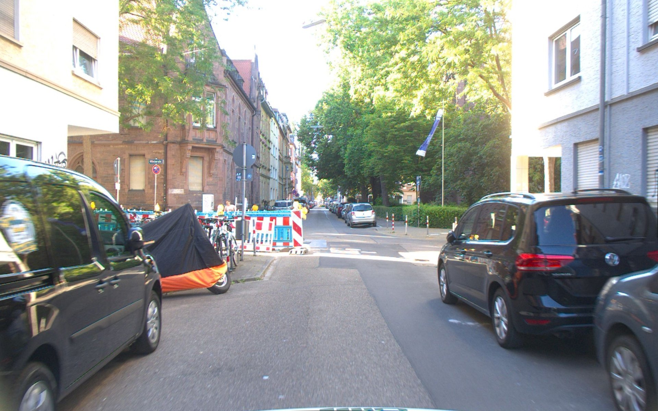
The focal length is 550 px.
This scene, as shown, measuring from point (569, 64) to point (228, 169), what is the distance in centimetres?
2759

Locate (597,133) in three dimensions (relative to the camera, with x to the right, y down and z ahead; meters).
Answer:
(5.54, -1.38, 11.66)

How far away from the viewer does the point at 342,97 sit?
5371 cm

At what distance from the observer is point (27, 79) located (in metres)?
11.6

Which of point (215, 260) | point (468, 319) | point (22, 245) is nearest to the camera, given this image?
point (22, 245)

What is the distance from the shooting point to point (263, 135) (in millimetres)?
59905

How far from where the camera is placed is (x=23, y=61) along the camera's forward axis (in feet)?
37.8

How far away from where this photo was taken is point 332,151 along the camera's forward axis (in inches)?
2541

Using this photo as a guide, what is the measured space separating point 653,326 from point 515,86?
45.8 ft

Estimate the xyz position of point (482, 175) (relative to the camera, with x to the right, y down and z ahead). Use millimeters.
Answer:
(9097, -1592, 34046)

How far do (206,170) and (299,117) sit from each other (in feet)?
132

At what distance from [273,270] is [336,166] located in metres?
51.8

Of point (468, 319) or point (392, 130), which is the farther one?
point (392, 130)

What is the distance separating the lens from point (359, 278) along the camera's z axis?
11249 mm

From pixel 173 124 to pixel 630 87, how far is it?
73.0 feet

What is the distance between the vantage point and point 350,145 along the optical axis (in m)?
49.1

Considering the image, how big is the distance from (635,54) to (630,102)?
841mm

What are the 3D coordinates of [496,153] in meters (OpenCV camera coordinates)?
(9.56, -2.73, 32.72)

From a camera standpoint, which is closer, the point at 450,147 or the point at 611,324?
the point at 611,324

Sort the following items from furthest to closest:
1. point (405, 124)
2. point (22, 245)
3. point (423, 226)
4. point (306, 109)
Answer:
point (306, 109), point (405, 124), point (423, 226), point (22, 245)

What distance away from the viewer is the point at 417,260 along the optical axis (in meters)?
15.5

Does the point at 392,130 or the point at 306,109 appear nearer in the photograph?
the point at 392,130

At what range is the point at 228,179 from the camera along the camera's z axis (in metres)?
37.6
